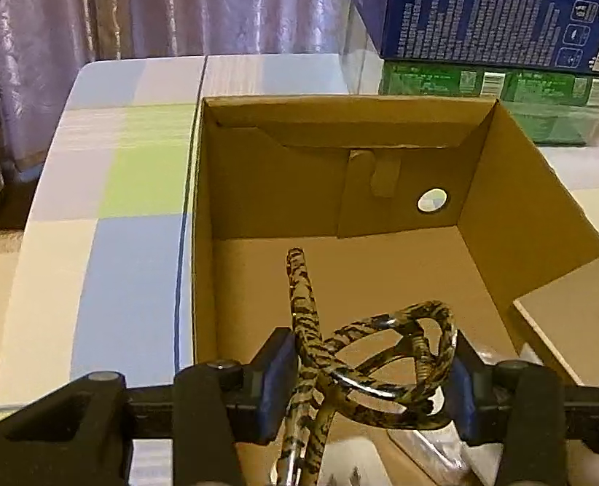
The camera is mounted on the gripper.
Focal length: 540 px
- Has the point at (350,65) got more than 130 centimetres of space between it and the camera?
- no
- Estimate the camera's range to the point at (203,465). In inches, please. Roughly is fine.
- 3 inches
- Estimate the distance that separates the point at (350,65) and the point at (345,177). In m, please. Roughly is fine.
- 0.24 metres
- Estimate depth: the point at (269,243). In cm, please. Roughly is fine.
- 43 centimetres
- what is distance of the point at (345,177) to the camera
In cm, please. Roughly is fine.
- 39 centimetres
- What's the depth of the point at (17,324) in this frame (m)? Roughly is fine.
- 0.36 metres
